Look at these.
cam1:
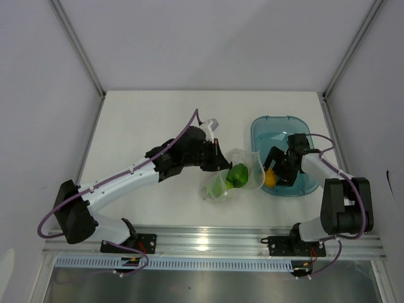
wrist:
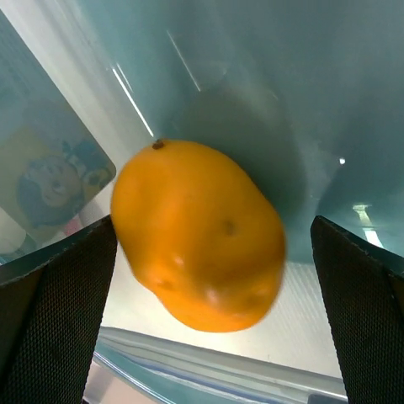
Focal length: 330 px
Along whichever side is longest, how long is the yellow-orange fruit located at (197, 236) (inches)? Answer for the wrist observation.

4 inches end to end.

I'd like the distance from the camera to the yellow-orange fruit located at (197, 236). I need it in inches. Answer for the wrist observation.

Roughly 5 inches.

